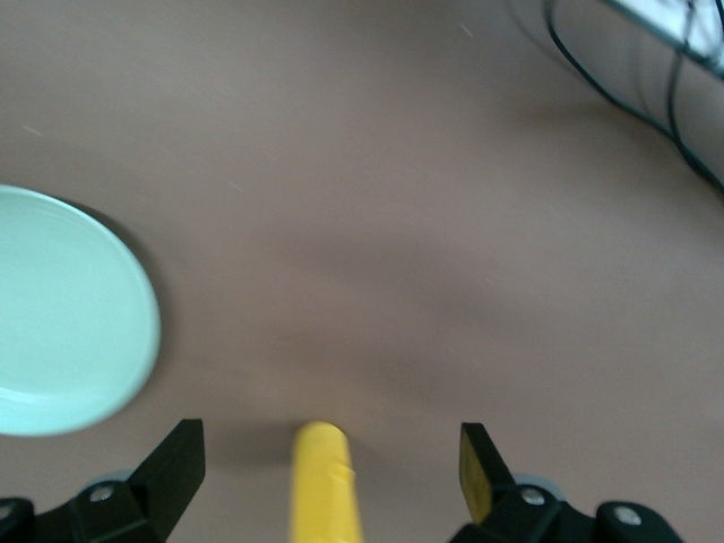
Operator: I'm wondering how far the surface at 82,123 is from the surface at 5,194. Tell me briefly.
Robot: About 0.07 metres.
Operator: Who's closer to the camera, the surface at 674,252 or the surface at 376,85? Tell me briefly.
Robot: The nearer one is the surface at 376,85.
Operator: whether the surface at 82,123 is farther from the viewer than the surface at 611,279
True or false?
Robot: false
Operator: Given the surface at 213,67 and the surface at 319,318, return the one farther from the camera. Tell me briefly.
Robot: My answer is the surface at 319,318.
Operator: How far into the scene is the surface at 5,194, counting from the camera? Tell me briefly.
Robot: That's 0.31 metres.
